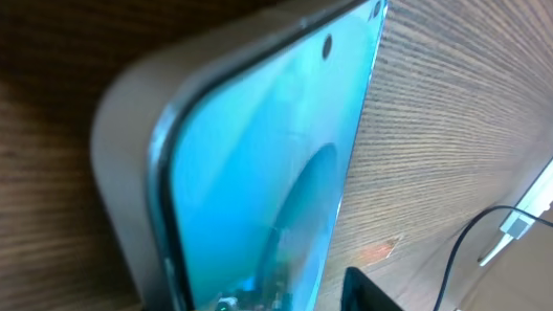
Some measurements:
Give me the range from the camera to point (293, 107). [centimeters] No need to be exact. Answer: Estimated at 6 cm.
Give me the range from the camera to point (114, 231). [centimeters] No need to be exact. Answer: Estimated at 7 cm.
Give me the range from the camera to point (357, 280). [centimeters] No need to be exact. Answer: Estimated at 8 cm.
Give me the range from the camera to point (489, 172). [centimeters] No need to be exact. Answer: Estimated at 25 cm.
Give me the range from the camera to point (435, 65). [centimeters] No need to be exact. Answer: Estimated at 12 cm.
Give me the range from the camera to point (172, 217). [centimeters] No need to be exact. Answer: Estimated at 5 cm.
